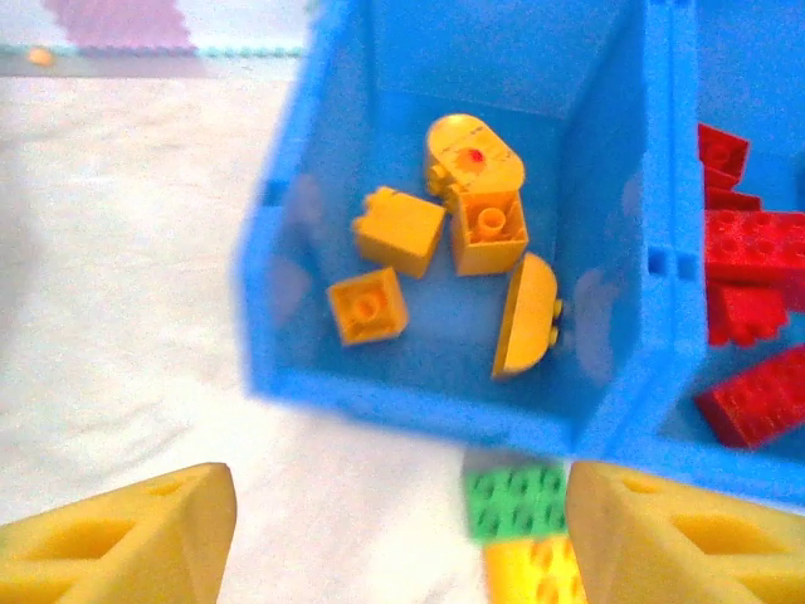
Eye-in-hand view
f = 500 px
> Which side of the image would the red studded plastic brick at 759,405 move toward on its way to the blue bin at 569,78, the left or the right?
Left
> left or right: which way must the green brick at 512,502 be moved to line up with the gripper?
Left
> Which sideways direction, as seen in the image, moves the gripper toward the yellow-orange lego at 367,302?
Left
> Starting at the yellow-orange lego at 367,302 in the picture, would you move down or up to reach the blue bin at 569,78?
Up
> Toward the blue bin at 569,78 in the image: is the green brick at 512,502 moved up or down?
Up
